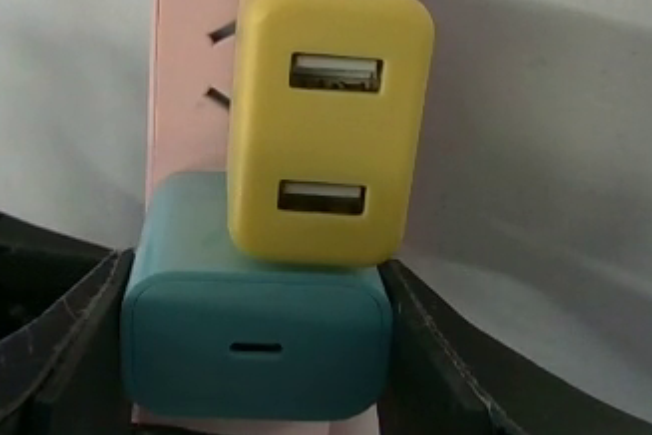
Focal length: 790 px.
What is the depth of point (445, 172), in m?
0.16
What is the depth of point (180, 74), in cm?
15.0
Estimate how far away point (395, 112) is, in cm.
11.1
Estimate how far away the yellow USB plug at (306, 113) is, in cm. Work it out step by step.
Physical span: about 2.7 cm
Endpoints: (233, 108), (419, 123)
Apparent span = sqrt((419 - 233)^2 + (123 - 108)^2) = 187 px
Depth = focal length * physical span / apparent span = 790 * 2.7 / 187 = 11.4 cm
